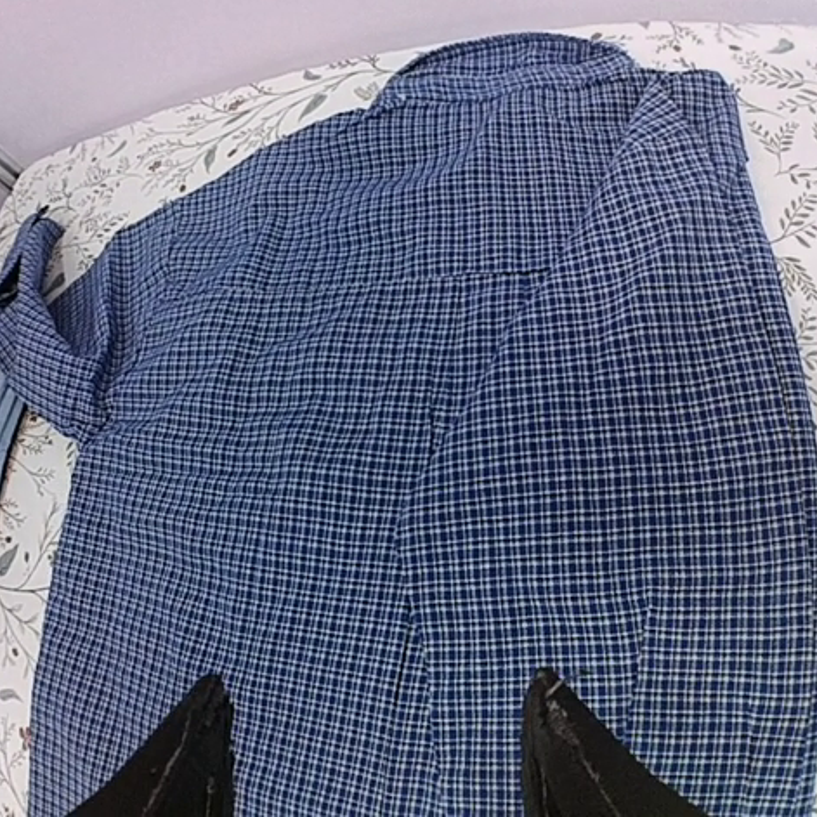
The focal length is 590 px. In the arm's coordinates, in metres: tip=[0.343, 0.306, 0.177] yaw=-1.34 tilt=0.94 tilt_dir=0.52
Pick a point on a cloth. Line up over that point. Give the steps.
Cloth: pixel (431, 401)
Where the gripper would land: (516, 668)
Error right in the picture: about -0.032 m
Error up in the picture: about 0.132 m
Picture right, in the arm's axes = (cos(yaw), sin(yaw)) = (cos(-1.34), sin(-1.34)) = (0.229, -0.973)
Picture up, in the arm's axes = (-sin(yaw), cos(yaw)) = (0.973, 0.229)
Move = error right * picture right + error up * picture up = -0.032 * (0.229, -0.973) + 0.132 * (0.973, 0.229) = (0.121, 0.061) m
Target = tip + move = (0.343, 0.306) + (0.121, 0.061) = (0.464, 0.367) m
Distance to move = sqrt(0.121^2 + 0.061^2) = 0.136 m
Already lined up (within 0.02 m)? 0.136 >= 0.02, so no
